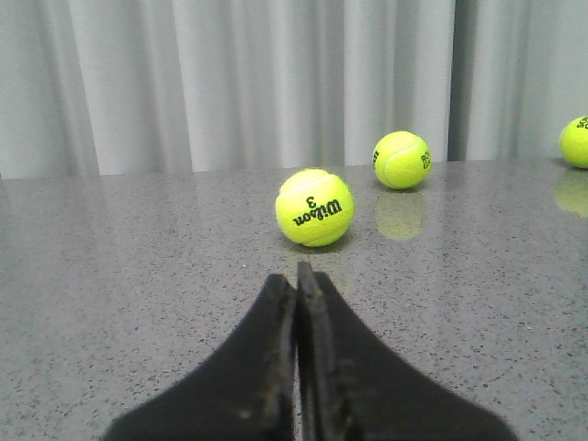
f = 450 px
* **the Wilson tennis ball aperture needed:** 6.7 cm
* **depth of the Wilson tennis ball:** 36.5 cm
